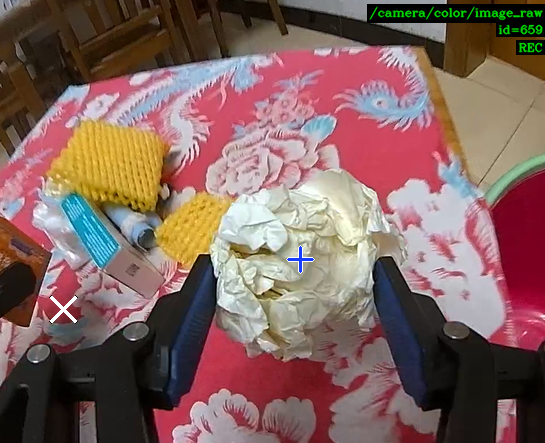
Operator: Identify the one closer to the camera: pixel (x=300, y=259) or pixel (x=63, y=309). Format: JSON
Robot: {"value": "pixel (x=300, y=259)"}
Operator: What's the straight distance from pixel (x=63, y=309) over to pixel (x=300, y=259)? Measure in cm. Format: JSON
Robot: {"value_cm": 22.3}
